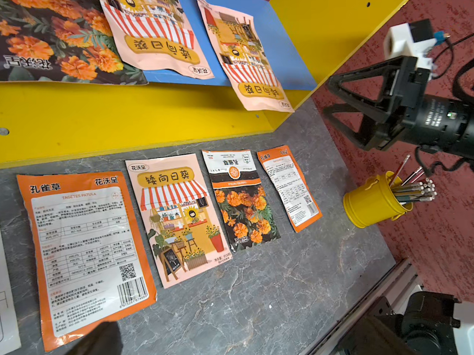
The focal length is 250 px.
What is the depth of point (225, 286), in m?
0.358
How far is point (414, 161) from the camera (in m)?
0.652
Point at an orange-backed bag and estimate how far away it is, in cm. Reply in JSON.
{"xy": [94, 276], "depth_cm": 27.4}
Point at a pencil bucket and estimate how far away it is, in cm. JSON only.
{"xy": [371, 204], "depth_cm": 57.0}
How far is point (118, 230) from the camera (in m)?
0.307
